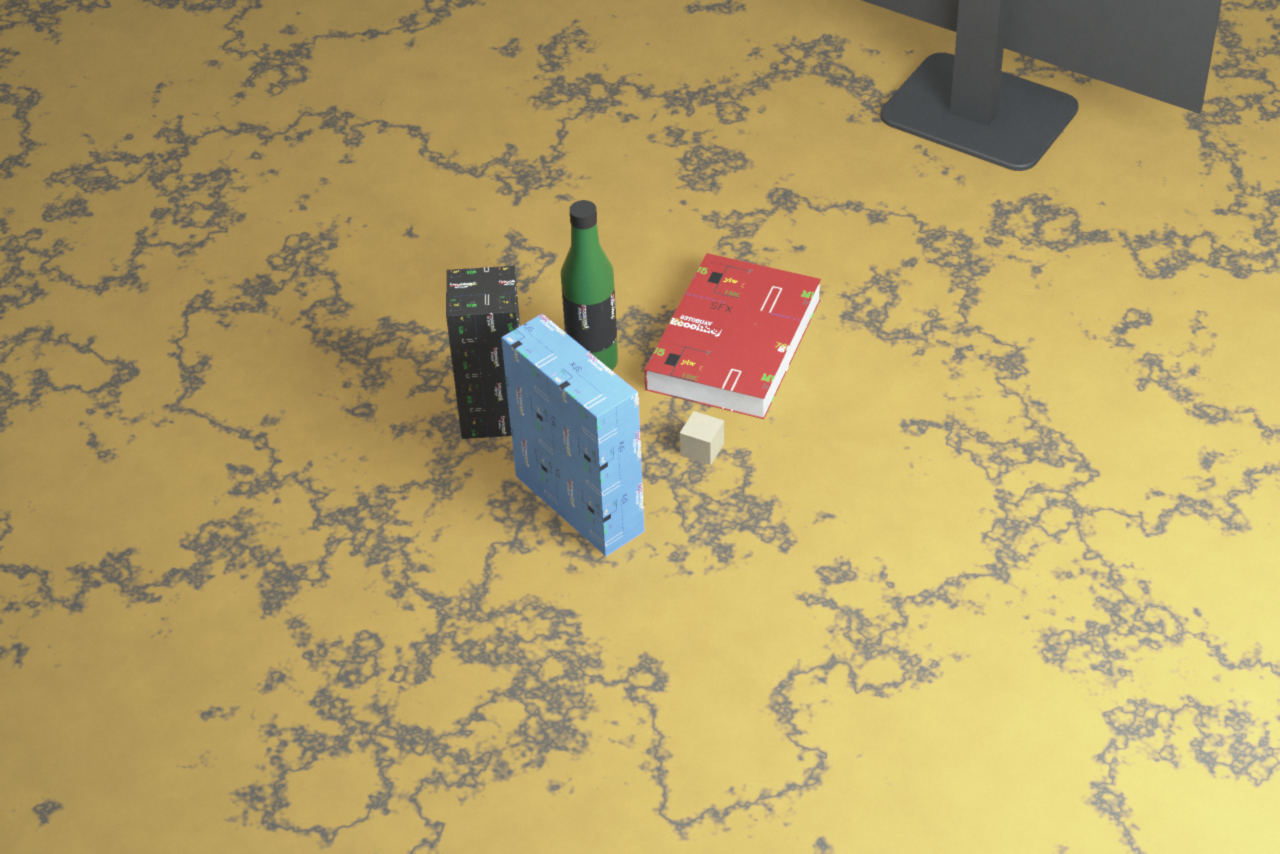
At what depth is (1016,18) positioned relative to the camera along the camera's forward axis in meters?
2.846

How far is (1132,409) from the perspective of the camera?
260.2cm

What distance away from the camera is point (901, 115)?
9.741 feet

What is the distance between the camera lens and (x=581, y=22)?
314.9 cm

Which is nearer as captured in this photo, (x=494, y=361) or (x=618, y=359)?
(x=494, y=361)

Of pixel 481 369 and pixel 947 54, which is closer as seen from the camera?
pixel 481 369

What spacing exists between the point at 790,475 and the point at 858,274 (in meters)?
0.343

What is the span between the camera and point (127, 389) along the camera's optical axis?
2677 mm

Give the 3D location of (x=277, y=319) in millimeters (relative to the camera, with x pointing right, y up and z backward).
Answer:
(-435, 129, -2752)

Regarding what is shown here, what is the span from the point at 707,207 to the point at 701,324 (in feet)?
0.822

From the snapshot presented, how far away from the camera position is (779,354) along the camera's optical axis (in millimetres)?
2634

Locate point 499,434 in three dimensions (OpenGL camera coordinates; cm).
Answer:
(-15.9, -0.9, -260.0)

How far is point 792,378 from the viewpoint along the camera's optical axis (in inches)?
104.50

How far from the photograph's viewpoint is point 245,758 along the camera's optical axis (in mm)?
2303

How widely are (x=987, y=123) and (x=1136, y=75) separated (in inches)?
8.65

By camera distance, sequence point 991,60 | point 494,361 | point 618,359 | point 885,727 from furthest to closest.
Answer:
1. point 991,60
2. point 618,359
3. point 494,361
4. point 885,727

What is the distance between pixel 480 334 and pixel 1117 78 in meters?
0.890

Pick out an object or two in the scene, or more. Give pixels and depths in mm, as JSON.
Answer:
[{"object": "book", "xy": [733, 335], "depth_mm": 2659}, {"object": "monitor", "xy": [1056, 34], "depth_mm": 2827}]
